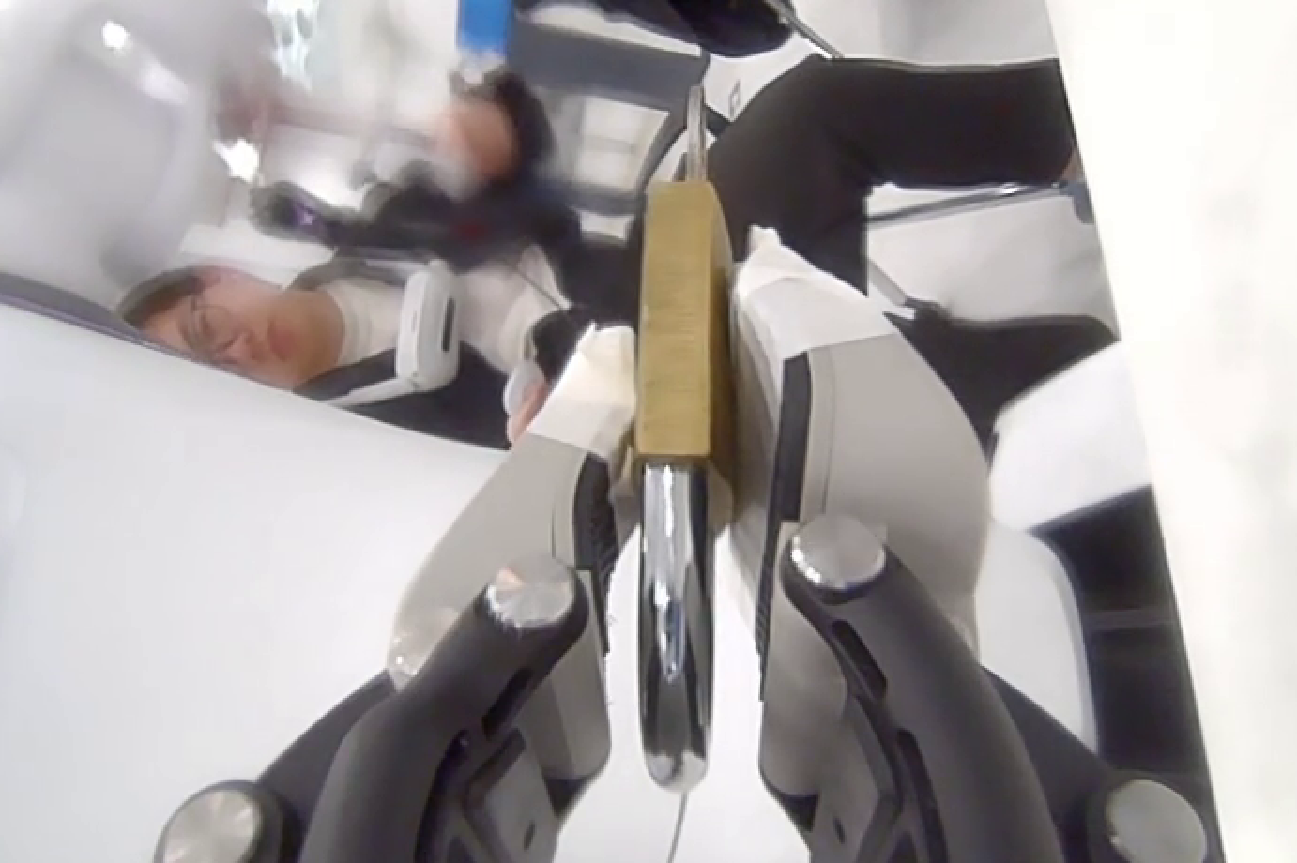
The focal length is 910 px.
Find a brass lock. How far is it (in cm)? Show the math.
Pixel: (680, 297)
Opposite edges: (684, 177), (684, 788)
Span in the image = 788 - 177 = 611 px
Physical span: about 7.4 cm
Depth = focal length * physical span / span in the image = 910 * 7.4 / 611 = 11.0 cm
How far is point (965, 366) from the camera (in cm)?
86.4
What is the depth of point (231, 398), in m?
0.360
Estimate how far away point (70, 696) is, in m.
0.286
